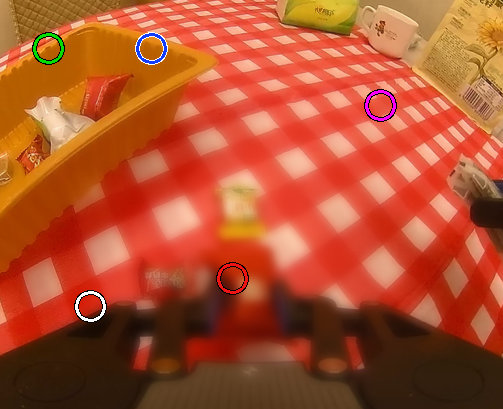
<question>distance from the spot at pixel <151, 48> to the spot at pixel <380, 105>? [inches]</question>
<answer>10.8 in</answer>
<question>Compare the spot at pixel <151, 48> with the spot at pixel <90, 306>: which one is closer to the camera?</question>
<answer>the spot at pixel <90, 306></answer>
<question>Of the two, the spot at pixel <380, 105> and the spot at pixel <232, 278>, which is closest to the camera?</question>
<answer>the spot at pixel <232, 278></answer>
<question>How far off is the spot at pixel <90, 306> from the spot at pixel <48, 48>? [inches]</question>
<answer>11.1 in</answer>
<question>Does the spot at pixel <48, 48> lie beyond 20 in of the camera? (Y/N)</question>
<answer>N</answer>
